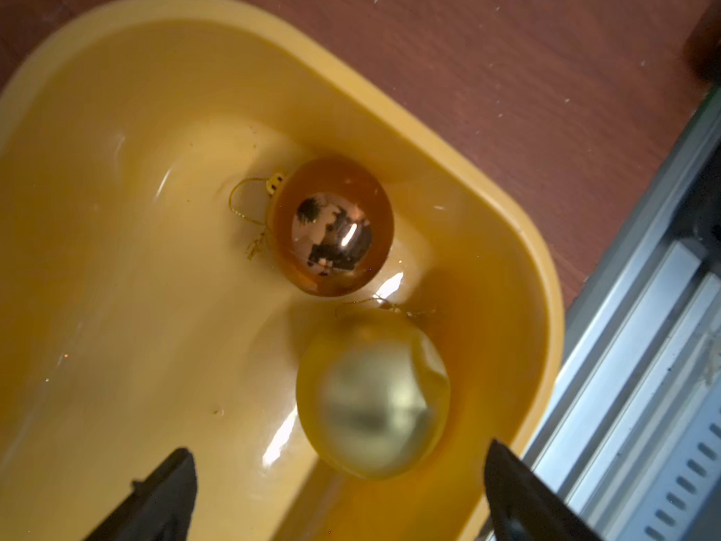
> Left or right of the gripper: the satin gold bauble @ (372,373)?
right
> Looking down the gripper's axis, how far ahead of the tips is the satin gold bauble @ (372,373) in inches? Number only.
1.1
